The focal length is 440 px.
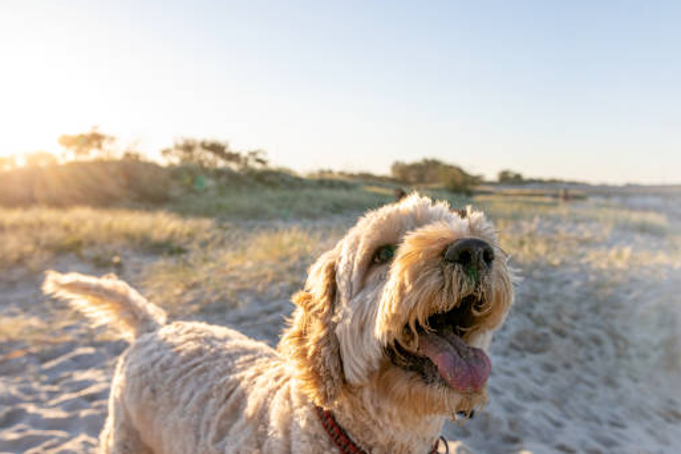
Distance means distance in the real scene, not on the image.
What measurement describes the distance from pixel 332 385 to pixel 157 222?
38.7ft

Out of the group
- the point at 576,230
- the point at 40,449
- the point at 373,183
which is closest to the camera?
the point at 40,449

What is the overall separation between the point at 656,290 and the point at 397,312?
297 inches

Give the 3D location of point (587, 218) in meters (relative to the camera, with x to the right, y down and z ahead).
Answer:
(8.41, -0.29, 14.99)

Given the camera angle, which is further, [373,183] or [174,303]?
[373,183]

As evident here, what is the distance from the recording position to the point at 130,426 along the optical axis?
7.43ft

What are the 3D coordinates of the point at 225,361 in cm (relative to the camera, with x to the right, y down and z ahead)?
(-58, 68, 222)

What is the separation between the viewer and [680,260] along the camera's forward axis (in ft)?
27.2

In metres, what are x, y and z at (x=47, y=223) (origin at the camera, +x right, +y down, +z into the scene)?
(-7.14, -0.07, 10.85)

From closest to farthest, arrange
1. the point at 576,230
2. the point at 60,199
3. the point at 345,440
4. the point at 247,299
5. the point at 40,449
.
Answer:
the point at 345,440 → the point at 40,449 → the point at 247,299 → the point at 576,230 → the point at 60,199

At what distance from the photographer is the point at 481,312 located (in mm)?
1612

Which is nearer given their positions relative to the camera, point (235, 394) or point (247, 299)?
point (235, 394)

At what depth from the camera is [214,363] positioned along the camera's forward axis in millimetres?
2223

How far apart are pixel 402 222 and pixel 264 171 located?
1078 inches

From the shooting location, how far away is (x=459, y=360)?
159 cm

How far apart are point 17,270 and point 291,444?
8.67 meters

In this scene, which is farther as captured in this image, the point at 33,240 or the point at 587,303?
the point at 33,240

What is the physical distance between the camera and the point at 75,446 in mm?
3570

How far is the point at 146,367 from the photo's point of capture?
226cm

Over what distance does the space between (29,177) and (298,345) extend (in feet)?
78.9

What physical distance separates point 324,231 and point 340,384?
1090 cm

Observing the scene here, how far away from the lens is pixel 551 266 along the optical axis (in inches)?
330

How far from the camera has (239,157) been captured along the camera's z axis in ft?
102
